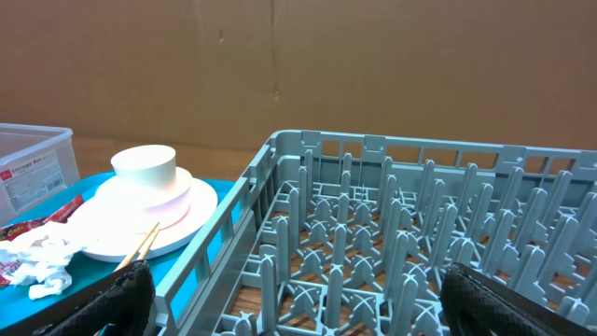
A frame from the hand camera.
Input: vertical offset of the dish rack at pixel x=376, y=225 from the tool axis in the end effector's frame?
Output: 6.3 in down.
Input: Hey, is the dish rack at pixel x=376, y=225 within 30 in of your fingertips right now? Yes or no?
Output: Yes.
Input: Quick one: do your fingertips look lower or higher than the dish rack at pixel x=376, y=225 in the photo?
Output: Lower.
